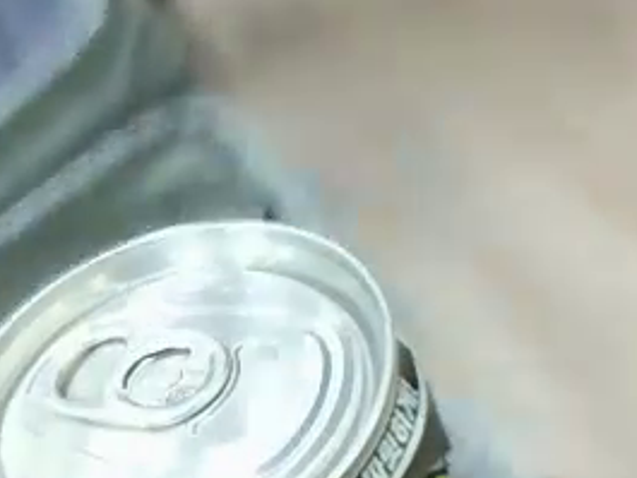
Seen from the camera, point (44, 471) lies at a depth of 10.0 cm.
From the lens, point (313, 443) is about 10.0 cm away.
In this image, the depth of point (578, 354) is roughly 34.4 cm.
